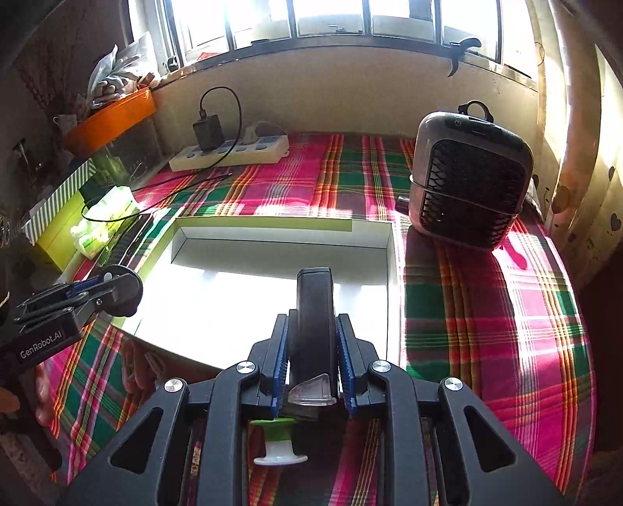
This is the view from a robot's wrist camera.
[request] Out of the point at [283, 61] and the point at [345, 268], which one is the farther away?
[reply] The point at [283, 61]
[request] In this picture, how far from the camera is the point at [385, 110]? Measure in cm. A rough figure will do.
[reply] 39 cm
[request] Checking: how far is the point at [389, 258] from my camera right now? Measure in cm. A rough figure will do.
[reply] 21 cm
[request] Estimate the distance from the camera to the point at [223, 122]. Measure in cm. A rough figure will do.
[reply] 46 cm
